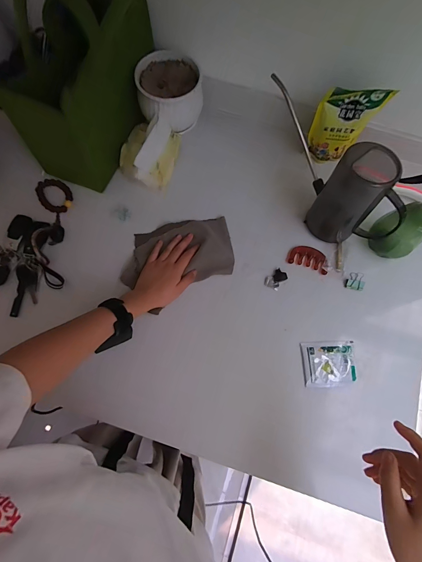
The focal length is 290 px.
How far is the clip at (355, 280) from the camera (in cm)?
56.4
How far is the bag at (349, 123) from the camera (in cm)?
57.9
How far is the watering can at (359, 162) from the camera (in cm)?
54.2
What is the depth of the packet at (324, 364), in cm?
52.3
